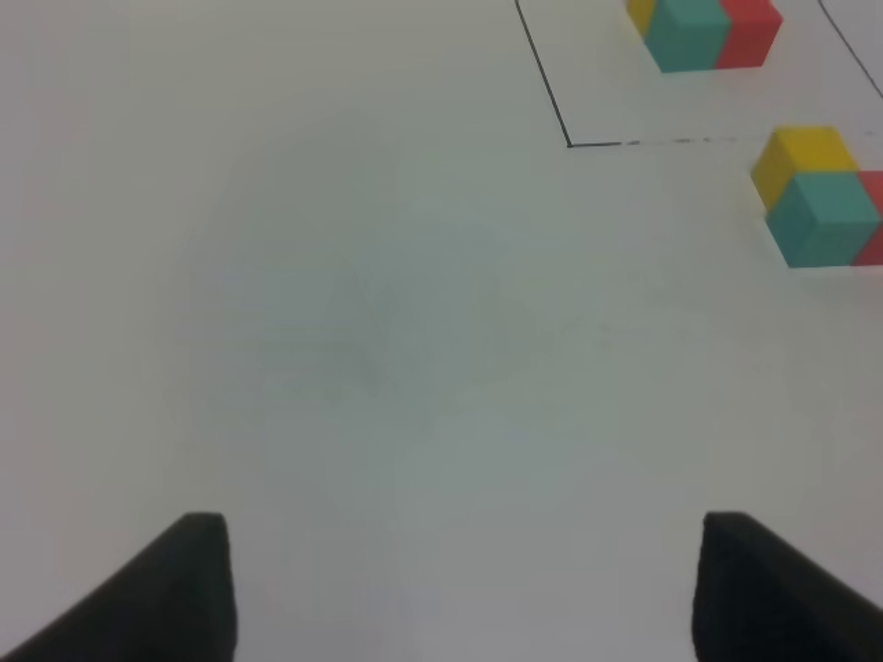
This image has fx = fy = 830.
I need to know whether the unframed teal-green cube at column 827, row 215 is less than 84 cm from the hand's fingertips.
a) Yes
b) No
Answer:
a
